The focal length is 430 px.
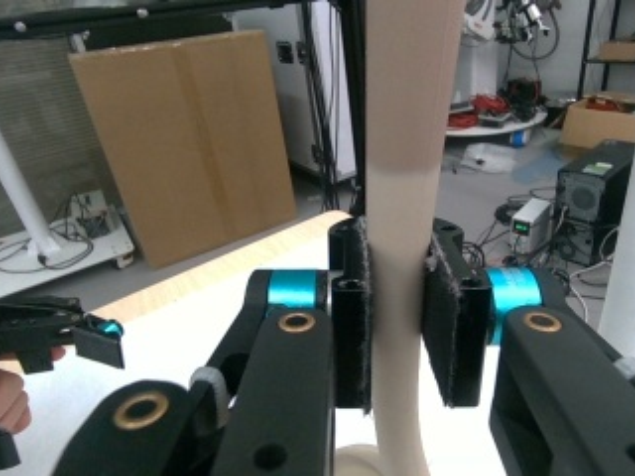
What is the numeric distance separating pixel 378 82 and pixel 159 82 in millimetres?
1743

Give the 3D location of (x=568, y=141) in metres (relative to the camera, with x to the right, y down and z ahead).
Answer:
(1.404, -0.539, 2.312)

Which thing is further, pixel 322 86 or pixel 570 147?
pixel 570 147

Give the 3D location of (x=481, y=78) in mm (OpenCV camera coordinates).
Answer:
(1079, -1053, 2764)

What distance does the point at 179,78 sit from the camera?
164.6 centimetres

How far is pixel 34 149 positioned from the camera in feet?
6.891

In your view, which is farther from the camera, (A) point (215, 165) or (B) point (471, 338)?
(A) point (215, 165)

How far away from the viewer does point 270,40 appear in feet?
7.091

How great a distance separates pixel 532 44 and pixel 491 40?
652mm

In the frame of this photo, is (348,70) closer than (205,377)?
No

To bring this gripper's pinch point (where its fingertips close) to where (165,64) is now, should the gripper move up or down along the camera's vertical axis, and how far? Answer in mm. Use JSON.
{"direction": "up", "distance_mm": 640}

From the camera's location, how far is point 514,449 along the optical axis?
0.066 m

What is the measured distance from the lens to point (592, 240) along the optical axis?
146.4 centimetres

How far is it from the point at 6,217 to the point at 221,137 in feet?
3.822

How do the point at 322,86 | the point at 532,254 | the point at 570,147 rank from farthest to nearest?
1. the point at 570,147
2. the point at 322,86
3. the point at 532,254

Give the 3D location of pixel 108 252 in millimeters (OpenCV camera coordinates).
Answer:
(-868, 62, 1853)

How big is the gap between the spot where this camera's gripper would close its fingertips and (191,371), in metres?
0.412

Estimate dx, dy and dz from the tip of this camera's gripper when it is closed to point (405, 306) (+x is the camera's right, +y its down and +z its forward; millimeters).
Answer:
(3, 9, -18)

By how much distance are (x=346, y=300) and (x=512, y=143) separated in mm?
2899

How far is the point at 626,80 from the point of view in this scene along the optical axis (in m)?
2.517

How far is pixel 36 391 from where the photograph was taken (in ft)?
1.579

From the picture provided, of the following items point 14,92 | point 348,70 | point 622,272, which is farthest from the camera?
point 14,92

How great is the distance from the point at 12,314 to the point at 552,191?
2.245m

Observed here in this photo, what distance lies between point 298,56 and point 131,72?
0.777 m

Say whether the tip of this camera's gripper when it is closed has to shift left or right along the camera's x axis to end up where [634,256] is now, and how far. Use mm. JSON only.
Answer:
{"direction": "right", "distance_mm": 86}

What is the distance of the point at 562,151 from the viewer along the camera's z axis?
2.419 meters

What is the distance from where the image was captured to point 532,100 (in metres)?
2.765
